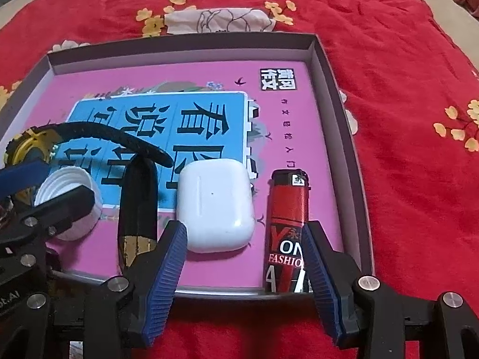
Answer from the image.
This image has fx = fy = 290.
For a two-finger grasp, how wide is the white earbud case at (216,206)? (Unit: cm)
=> I'd put it at 4.3 cm.
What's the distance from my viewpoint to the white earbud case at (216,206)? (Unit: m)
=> Around 0.155 m.
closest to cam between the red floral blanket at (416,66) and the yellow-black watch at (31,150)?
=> The yellow-black watch is nearer the lens.
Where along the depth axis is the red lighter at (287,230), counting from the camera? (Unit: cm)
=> I'd say 15.5 cm.
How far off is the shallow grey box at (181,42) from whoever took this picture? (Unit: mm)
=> The camera is 263 mm from the shallow grey box at (181,42).
